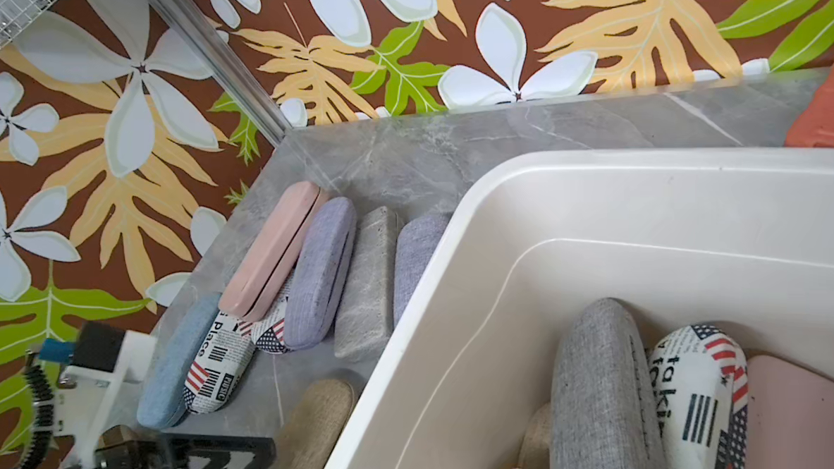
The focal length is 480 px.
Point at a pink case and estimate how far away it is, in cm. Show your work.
Location: (271, 259)
Edges: (236, 316), (315, 185)
Apparent span = √((315 − 236)² + (316 − 185)²) = 153 px
Physical span ≈ 15.8 cm
Distance = focal length × physical span / apparent span = 480 × 15.8 / 153 = 49.6 cm
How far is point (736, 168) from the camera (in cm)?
20.2
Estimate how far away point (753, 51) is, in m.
0.47
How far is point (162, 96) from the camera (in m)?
0.71
